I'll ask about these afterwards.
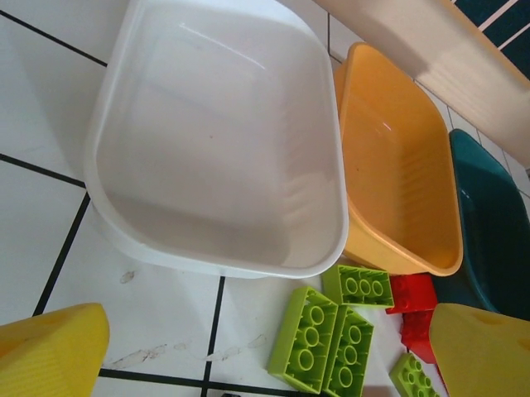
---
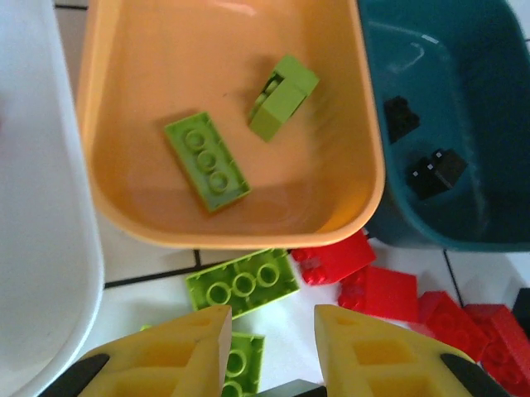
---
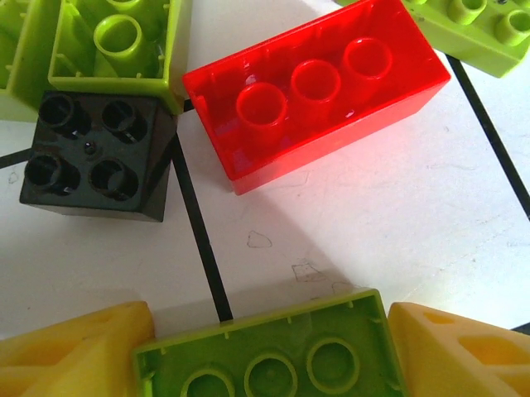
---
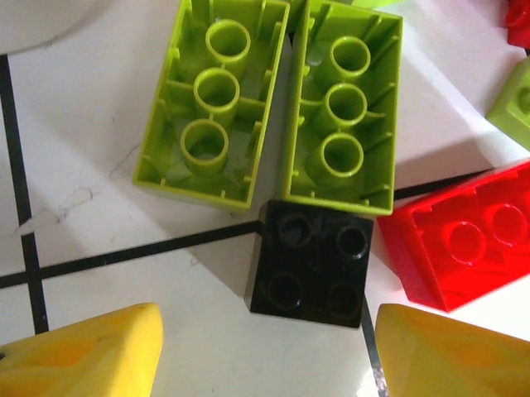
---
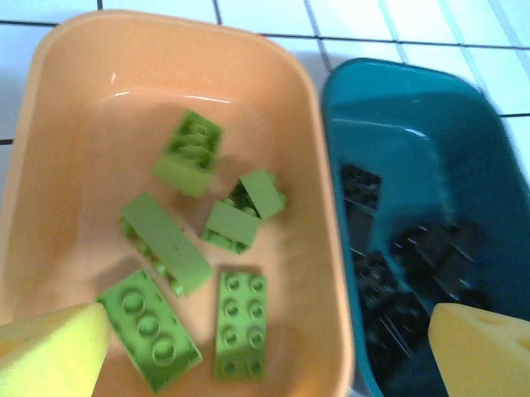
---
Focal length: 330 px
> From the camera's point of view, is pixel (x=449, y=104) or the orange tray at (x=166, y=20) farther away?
Pixel (x=449, y=104)
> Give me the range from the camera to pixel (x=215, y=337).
20.8 centimeters
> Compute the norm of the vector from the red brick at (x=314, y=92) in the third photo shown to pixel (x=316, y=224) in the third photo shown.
3.9 centimeters
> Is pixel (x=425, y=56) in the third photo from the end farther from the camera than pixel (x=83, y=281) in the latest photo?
No
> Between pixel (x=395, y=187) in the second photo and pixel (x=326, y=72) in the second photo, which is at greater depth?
Pixel (x=326, y=72) in the second photo
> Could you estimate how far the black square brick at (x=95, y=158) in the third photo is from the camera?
8.4 centimeters
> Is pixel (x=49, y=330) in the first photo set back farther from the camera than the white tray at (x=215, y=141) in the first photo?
No
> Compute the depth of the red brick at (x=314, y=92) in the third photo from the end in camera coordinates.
8.8 centimeters
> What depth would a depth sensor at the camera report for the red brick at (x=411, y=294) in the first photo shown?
29.2 centimeters
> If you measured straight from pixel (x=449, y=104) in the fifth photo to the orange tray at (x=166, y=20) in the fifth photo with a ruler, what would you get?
23.5 centimeters
